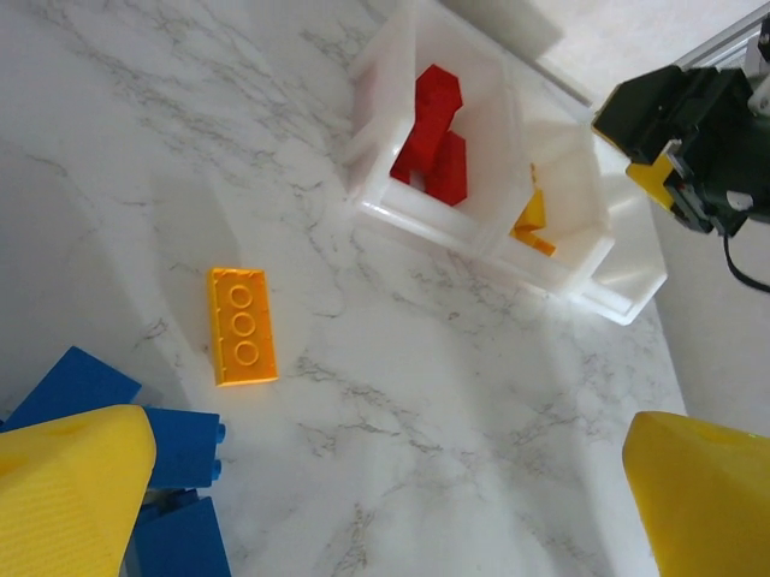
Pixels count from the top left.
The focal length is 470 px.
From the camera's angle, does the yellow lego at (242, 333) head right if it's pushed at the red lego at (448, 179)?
yes
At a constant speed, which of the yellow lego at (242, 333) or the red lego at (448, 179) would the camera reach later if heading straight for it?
the red lego
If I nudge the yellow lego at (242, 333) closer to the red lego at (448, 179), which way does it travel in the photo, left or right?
right
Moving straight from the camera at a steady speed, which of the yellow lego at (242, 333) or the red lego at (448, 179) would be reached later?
the red lego
